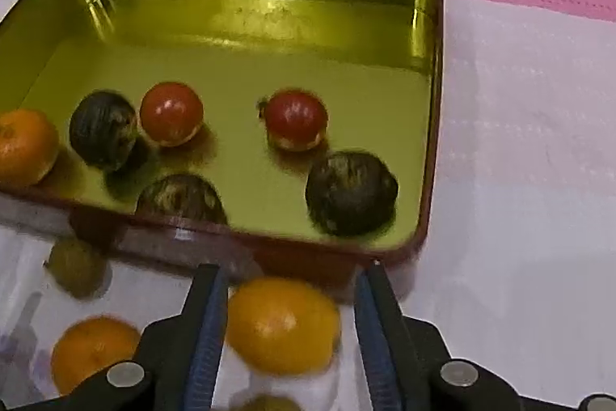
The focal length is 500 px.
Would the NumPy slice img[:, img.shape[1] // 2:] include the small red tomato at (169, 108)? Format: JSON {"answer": "no"}
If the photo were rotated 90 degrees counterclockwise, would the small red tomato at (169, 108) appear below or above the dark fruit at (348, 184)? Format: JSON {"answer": "below"}
